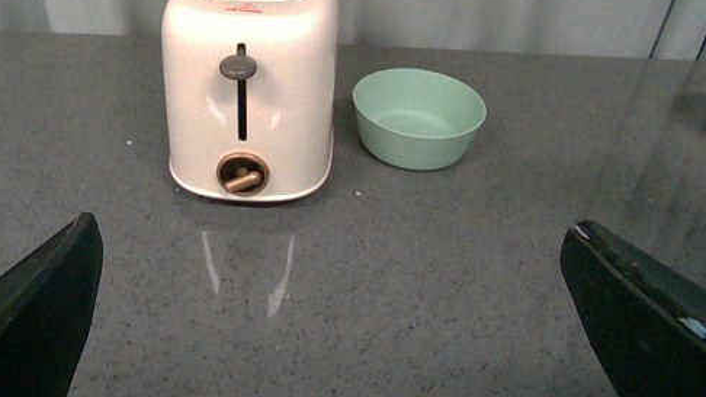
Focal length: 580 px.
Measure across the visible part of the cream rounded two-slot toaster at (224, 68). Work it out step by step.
Actual size ≈ 12.1 cm
Edge pixels: (163, 68), (334, 68)
Apparent size = 334 - 163 = 171 px
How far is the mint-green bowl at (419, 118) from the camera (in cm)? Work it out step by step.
Actual size ≈ 11.2 cm
Edge pixels: (358, 119), (484, 119)
Apparent size = 484 - 358 = 126 px
Depth = focal length * actual size / apparent size = 580 * 11.2 / 126 = 51.6 cm
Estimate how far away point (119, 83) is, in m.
0.64
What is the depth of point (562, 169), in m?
0.52
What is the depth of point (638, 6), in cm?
68.1
